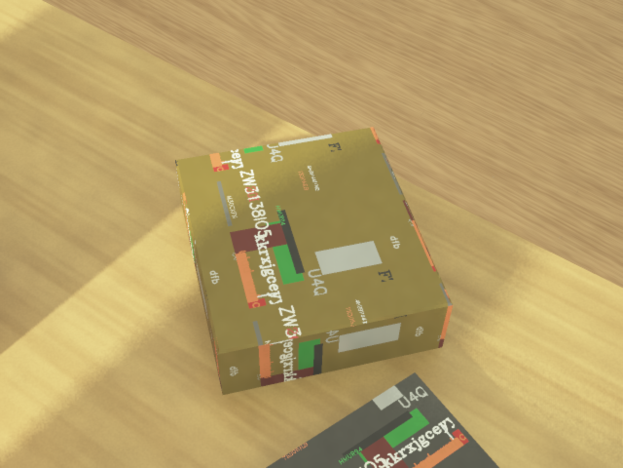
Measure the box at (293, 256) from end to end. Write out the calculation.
Actual size: about 7.9 cm
Endpoints: (198, 277), (419, 230)
Size in the image = sqrt((419 - 198)^2 + (277 - 230)^2) = 226 px
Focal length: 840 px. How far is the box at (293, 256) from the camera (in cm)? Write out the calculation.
Depth = focal length * actual size / size in the image = 840 * 7.9 / 226 = 29.4 cm
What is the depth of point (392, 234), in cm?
29.7
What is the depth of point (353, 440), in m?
0.26
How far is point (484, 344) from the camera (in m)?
0.30
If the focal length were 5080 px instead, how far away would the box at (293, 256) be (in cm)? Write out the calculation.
Depth = focal length * actual size / size in the image = 5080 * 7.9 / 226 = 177.6 cm
